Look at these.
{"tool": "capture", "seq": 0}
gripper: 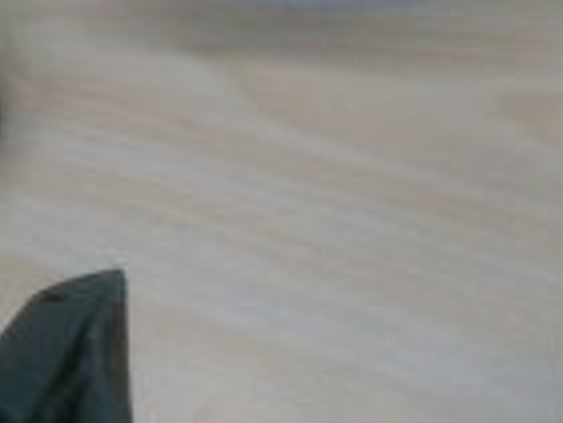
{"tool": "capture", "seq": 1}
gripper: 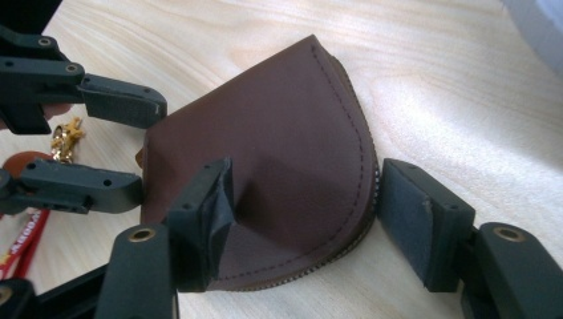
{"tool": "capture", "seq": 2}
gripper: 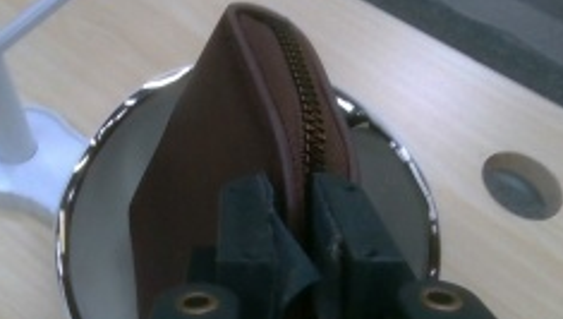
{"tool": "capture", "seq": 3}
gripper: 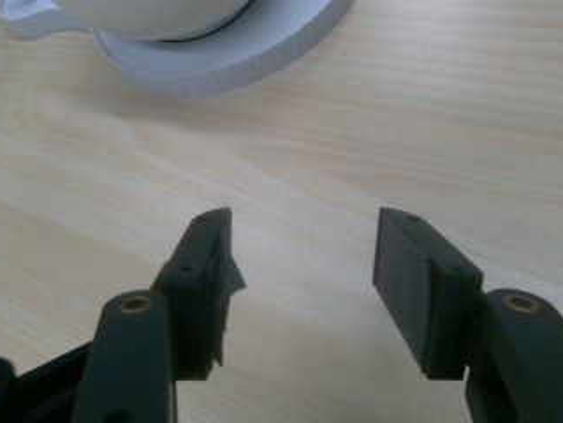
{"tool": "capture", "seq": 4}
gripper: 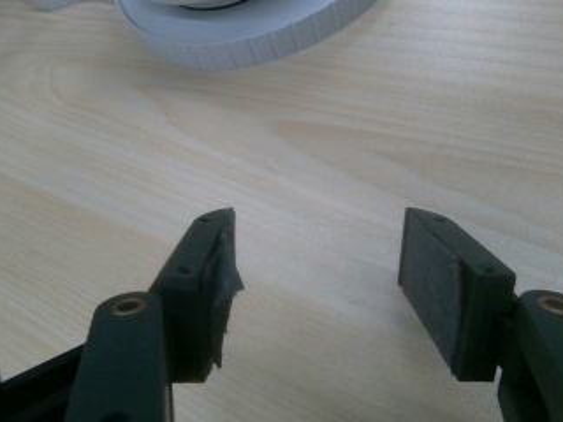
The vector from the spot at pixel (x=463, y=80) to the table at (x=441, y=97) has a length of 0.5 in.
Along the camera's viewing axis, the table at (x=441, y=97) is 6.0 in out.
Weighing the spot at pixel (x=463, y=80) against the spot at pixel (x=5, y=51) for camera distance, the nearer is the spot at pixel (x=463, y=80).
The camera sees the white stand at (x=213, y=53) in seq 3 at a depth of 7.7 in.
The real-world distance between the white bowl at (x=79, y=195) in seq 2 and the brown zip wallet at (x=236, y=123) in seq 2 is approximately 2.6 in.
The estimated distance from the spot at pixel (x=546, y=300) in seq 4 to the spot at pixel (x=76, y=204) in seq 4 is 7.2 in.
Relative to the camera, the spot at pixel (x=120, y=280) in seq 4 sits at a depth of 6.2 in.
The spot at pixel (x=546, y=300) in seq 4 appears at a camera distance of 2.7 in.
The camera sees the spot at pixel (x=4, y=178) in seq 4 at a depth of 7.9 in.
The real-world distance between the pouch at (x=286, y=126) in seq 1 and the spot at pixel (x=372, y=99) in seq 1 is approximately 1.7 in.
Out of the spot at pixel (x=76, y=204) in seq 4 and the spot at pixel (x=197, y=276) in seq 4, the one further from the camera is the spot at pixel (x=76, y=204) in seq 4.
